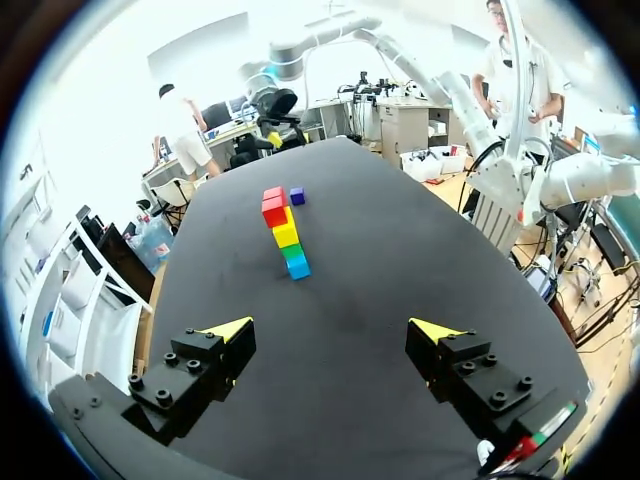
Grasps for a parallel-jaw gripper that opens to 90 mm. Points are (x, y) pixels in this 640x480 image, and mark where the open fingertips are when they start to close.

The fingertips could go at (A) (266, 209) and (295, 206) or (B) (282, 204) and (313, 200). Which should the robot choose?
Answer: B

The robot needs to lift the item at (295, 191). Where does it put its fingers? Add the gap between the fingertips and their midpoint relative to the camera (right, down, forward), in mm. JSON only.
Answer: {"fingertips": [[288, 202], [308, 196]], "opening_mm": 52, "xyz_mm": [-76, -110, 501]}

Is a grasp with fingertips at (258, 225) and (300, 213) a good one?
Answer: Yes

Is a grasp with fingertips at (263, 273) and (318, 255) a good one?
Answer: No

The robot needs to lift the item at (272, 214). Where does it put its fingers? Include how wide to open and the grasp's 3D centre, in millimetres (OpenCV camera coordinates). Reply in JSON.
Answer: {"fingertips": [[261, 225], [297, 214]], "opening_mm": 56, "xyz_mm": [-75, -37, 308]}

